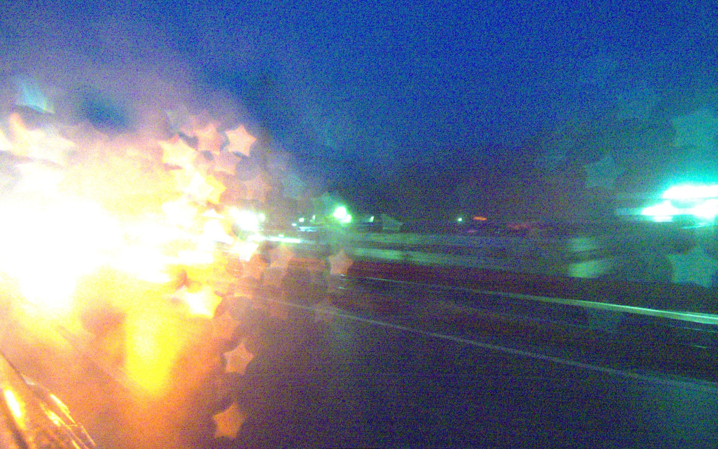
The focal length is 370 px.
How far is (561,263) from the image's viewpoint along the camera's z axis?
106ft

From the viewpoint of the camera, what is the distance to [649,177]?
61.1 ft

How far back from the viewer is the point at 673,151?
1706 cm

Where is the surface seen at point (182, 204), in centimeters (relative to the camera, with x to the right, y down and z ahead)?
(-2860, -303, 6242)

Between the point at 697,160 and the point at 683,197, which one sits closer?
the point at 683,197

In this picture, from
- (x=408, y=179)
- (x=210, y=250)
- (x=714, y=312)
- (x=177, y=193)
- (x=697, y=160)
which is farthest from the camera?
(x=177, y=193)

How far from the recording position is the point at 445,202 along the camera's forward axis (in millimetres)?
28837

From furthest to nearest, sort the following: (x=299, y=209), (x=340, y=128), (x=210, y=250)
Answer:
(x=299, y=209), (x=210, y=250), (x=340, y=128)

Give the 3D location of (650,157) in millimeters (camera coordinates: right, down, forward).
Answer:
(13881, -3001, 17465)

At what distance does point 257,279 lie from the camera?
1099 centimetres

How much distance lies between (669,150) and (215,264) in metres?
20.4

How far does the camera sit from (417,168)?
90.0ft

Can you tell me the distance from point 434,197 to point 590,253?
15420 mm

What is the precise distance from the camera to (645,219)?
735 inches

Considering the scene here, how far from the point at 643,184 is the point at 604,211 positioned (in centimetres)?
324

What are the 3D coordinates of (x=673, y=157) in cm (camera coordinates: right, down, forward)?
(1454, -289, 1696)

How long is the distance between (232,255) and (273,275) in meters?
1.38

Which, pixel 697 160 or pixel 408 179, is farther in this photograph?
pixel 408 179

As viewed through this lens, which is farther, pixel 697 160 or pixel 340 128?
pixel 697 160

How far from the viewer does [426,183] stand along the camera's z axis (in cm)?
2748

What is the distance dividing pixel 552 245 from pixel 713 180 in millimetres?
16918

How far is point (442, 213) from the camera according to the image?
29.0 m

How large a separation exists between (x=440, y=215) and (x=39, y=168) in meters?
27.3
